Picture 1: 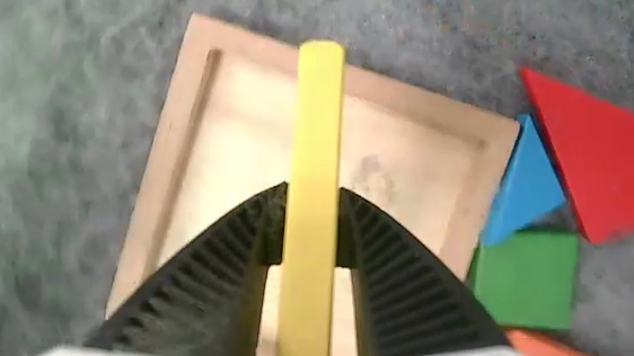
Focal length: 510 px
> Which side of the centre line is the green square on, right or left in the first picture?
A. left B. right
B. right
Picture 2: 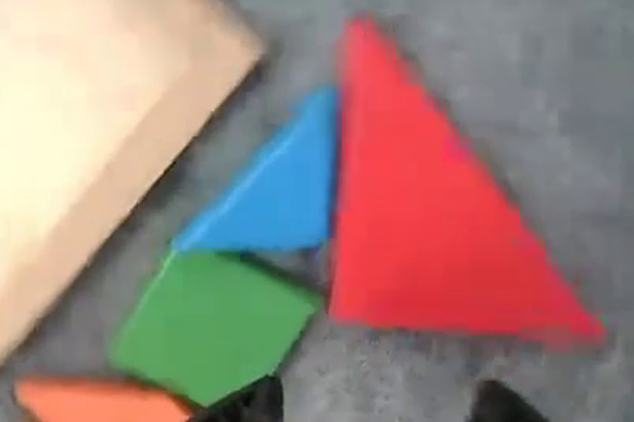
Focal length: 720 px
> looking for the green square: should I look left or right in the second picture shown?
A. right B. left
B. left
